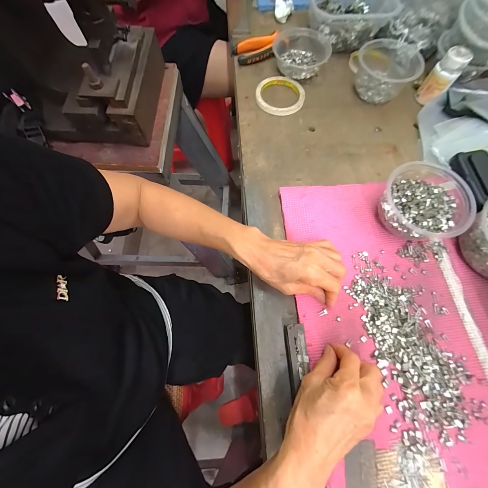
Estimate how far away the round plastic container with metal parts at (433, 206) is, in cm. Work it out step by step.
Opposite edges: (377, 205), (476, 205)
Physical size ≈ 14.6 cm
Size in pixels = 476 - 377 = 99 px
Focal length ≈ 230 px
Distance from the camera = focal length × physical size / size in pixels = 230 × 14.6 / 99 = 33.9 cm
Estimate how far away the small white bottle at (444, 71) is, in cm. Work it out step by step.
Opposite edges: (467, 48), (418, 103)
Physical size ≈ 13.7 cm
Size in pixels = √((467 - 418)² + (103 - 48)²) = 74 px
Distance from the camera = focal length × physical size / size in pixels = 230 × 13.7 / 74 = 42.6 cm
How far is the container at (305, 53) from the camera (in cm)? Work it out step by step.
Opposite edges: (272, 48), (332, 48)
Physical size ≈ 12.7 cm
Size in pixels = 332 - 272 = 60 px
Distance from the camera = focal length × physical size / size in pixels = 230 × 12.7 / 60 = 48.7 cm
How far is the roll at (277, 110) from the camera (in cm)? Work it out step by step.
Opposite edges: (255, 96), (305, 96)
Physical size ≈ 10.2 cm
Size in pixels = 305 - 255 = 50 px
Distance from the camera = focal length × physical size / size in pixels = 230 × 10.2 / 50 = 46.9 cm
